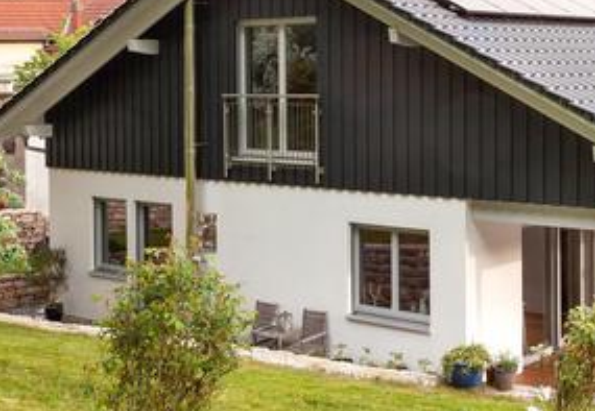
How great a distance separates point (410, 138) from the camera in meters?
14.8

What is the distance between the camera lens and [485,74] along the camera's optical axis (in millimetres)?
13319

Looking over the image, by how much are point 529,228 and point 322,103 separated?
3830 millimetres

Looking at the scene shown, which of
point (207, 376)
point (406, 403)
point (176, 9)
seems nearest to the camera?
point (207, 376)

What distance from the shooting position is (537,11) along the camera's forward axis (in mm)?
16304

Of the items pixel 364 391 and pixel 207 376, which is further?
pixel 364 391

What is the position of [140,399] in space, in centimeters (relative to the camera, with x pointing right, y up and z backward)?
(-86, -107, -633)

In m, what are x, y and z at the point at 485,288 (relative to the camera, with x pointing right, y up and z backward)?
(2.47, -1.10, -14.50)

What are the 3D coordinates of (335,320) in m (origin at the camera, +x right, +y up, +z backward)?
(0.55, -1.63, -16.01)

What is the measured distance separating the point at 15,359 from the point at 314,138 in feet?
16.6

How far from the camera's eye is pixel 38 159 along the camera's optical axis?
1172 inches

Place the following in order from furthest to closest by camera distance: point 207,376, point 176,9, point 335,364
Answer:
point 176,9
point 335,364
point 207,376

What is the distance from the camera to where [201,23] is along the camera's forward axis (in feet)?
57.3

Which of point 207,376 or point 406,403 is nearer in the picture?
point 207,376

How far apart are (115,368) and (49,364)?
7772 millimetres

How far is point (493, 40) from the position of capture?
46.6 ft

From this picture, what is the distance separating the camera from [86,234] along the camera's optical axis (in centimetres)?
2031

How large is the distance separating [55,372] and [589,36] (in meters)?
9.02

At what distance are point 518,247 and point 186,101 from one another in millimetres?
5630

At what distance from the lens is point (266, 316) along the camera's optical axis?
16.9 m

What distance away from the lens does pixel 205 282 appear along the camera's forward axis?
6.28m

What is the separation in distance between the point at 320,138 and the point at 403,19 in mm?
2604

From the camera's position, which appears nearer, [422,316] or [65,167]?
[422,316]
